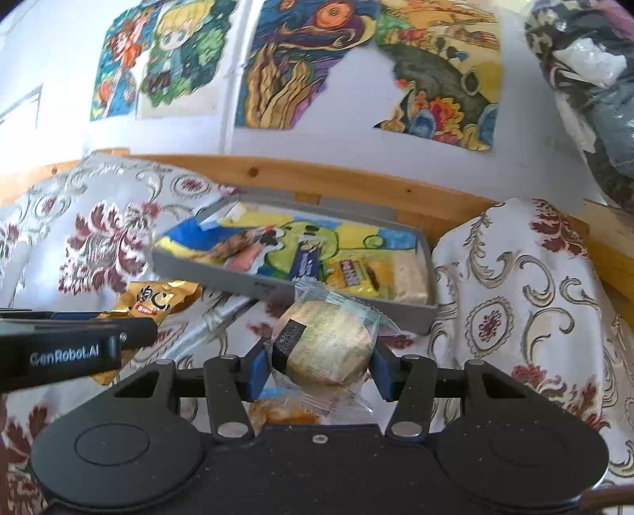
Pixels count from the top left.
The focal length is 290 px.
> Please tell me whether point 438,108 or the grey tray at 221,277 is farther from the camera. Use a full sentence.
Between point 438,108 and the grey tray at 221,277, the greater distance from the camera belongs to point 438,108.
> Can you see the wooden rail? True or false?
true
